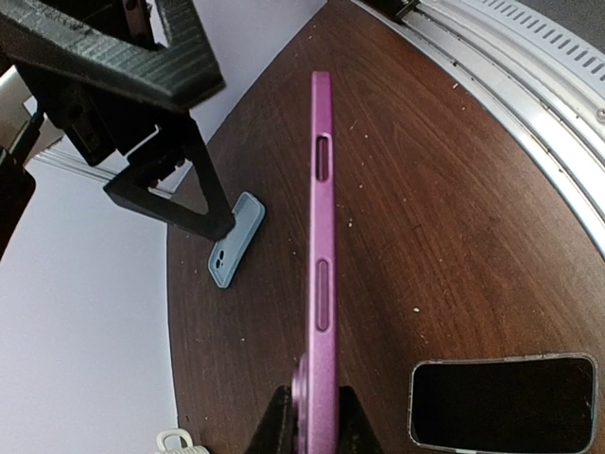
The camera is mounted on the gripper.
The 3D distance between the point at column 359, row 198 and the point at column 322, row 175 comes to 0.260m.
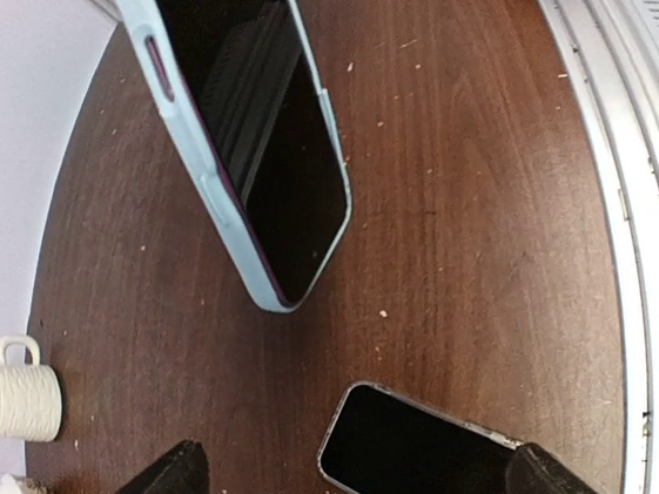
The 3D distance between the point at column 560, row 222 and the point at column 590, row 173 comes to 0.044m.
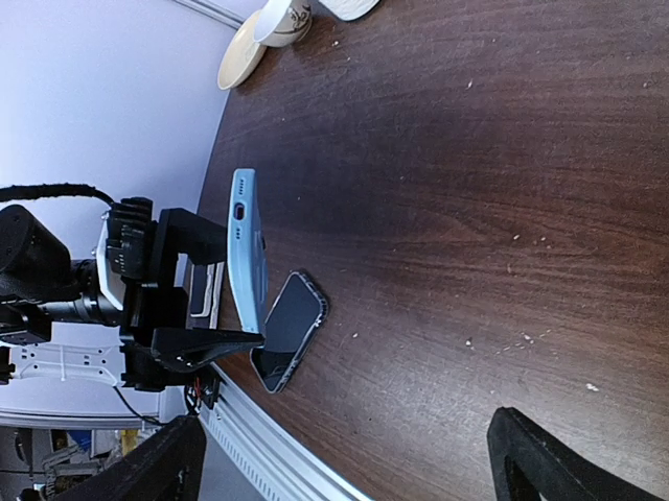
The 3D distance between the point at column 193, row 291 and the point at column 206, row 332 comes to 0.404m.
